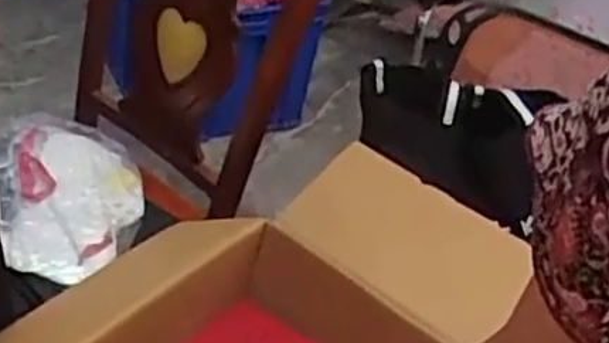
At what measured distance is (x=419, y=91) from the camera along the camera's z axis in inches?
49.59

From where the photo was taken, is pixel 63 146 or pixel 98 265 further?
pixel 63 146

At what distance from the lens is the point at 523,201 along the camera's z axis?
1.169 meters

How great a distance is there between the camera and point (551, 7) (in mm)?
2516

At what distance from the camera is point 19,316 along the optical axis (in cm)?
99.4

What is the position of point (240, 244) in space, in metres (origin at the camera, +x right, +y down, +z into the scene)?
(-0.083, 0.093, 1.062)

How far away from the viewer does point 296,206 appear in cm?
110.4

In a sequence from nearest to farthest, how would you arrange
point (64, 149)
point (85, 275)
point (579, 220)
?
point (579, 220) < point (85, 275) < point (64, 149)

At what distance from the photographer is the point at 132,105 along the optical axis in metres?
1.430

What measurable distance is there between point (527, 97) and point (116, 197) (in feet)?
1.977

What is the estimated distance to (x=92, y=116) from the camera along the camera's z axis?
1.521m

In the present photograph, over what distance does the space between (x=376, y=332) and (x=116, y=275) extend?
1.133 ft

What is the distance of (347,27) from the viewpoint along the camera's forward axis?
8.189 ft

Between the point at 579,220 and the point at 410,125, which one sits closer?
the point at 579,220

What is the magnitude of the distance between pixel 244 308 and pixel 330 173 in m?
0.211

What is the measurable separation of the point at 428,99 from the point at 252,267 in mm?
379

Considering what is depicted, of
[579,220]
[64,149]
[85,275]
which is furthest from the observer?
[64,149]

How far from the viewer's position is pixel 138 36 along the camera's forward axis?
129.9cm

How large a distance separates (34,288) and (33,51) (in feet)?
4.505

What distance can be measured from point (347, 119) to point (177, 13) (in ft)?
3.422

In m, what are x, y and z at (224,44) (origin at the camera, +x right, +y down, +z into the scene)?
(-0.126, -0.200, 1.300)

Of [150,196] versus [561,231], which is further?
[150,196]

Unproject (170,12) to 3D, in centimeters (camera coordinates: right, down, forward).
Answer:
(-20.4, -24.4, 124.9)
